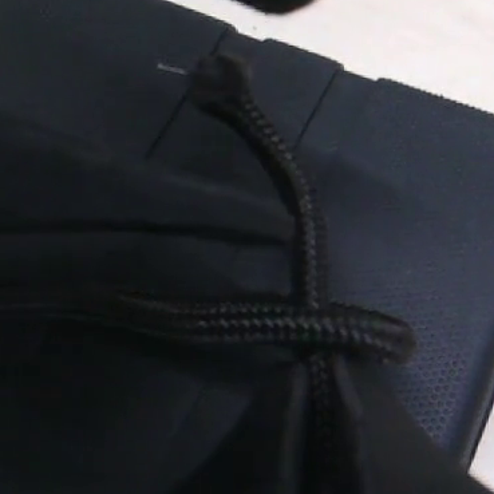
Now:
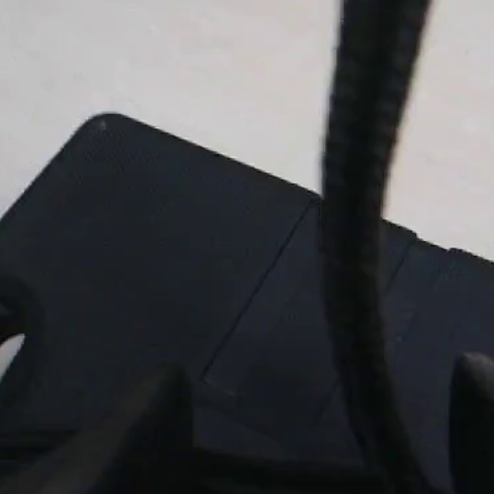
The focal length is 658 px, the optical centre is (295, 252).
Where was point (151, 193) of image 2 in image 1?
[44, 26]
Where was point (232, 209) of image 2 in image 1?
[136, 41]
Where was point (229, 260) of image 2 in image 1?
[133, 96]
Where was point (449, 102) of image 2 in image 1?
out of view
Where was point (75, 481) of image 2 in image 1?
on the gripper
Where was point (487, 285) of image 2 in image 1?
[418, 113]
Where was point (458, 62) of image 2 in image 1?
out of view
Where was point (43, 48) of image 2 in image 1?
out of view
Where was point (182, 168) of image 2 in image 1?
out of view
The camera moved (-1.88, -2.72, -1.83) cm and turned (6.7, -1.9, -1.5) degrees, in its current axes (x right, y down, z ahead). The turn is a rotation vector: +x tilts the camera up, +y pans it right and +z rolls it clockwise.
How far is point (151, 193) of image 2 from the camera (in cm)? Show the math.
Same point in image 1: (44, 26)
Lens distortion: small
Corrected for the turn = (44, 26) rotated by (-6.7, 1.9, 1.5) degrees = (81, 105)
Parallax in y = 105 − 193 = -88 px
Pixels from centre = 105 − 252 = -147 px
Depth = (focal length × move down − pixels from centre × move ahead) ÷ parallax = (658 × (-2.72) − (-147) × (-1.83)) ÷ (-88) = (-1789.76 − 269.01) ÷ (-88) = -2058.77 ÷ (-88) = 23.4 cm
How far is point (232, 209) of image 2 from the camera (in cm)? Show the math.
Same point in image 1: (136, 41)
Lens distortion: small
Corrected for the turn = (136, 41) rotated by (-6.7, 1.9, 1.5) degrees = (168, 121)
Parallax in y = 121 − 209 = -88 px
Pixels from centre = 121 − 252 = -131 px
Depth = (focal length × move down − pixels from centre × move ahead) ÷ parallax = (658 × (-2.72) − (-131) × (-1.83)) ÷ (-88) = (-1789.76 − 239.73) ÷ (-88) = -2029.49 ÷ (-88) = 23.1 cm
